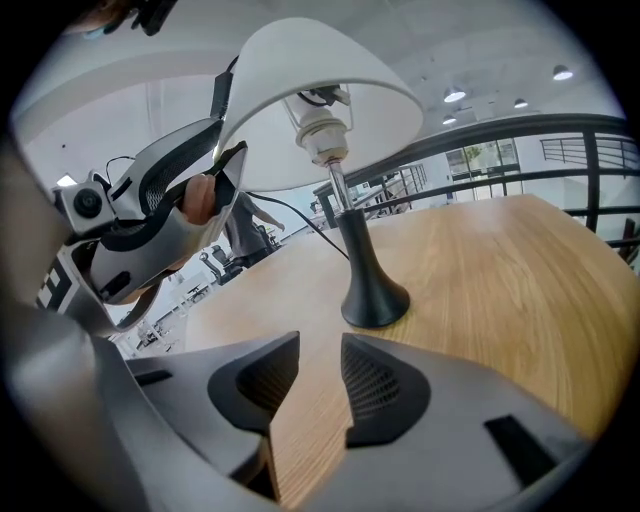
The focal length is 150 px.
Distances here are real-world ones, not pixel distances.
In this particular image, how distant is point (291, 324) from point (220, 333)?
0.214m

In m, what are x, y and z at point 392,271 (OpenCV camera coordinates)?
(0.142, 0.034, 0.283)

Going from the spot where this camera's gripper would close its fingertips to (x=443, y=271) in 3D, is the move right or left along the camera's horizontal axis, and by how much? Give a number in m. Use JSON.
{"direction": "right", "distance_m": 0.212}

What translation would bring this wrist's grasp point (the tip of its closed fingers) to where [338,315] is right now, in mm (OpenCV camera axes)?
(36, 47, 131)

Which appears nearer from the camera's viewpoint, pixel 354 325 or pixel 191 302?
pixel 354 325

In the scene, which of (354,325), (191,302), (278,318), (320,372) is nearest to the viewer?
(320,372)

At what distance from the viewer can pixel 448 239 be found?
0.282 meters

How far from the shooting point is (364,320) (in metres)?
0.195

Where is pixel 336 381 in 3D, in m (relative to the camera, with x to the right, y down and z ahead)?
(0.017, 0.139, 0.136)

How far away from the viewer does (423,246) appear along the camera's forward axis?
1.016 feet

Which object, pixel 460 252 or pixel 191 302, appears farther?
pixel 191 302

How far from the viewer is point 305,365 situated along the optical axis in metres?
0.170

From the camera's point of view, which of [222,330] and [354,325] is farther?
[222,330]

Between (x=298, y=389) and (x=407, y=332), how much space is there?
14.6 cm

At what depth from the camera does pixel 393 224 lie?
0.539 meters

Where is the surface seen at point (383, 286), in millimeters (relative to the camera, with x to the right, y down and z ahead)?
(87, 44, 199)

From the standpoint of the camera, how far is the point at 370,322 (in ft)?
0.622

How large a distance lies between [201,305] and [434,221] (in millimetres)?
973

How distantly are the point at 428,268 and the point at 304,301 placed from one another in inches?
9.96

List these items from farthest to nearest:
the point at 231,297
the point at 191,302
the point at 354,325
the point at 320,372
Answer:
the point at 191,302
the point at 231,297
the point at 354,325
the point at 320,372

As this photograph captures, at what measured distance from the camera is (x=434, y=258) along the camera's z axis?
253 millimetres

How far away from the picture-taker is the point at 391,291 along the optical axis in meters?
0.198

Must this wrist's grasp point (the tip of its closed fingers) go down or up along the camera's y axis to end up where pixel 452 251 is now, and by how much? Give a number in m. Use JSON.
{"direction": "up", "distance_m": 0.059}

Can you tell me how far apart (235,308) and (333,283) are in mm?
314

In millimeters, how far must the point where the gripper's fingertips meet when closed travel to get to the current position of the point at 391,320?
130

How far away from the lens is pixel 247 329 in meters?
0.290

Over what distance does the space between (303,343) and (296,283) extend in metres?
0.217
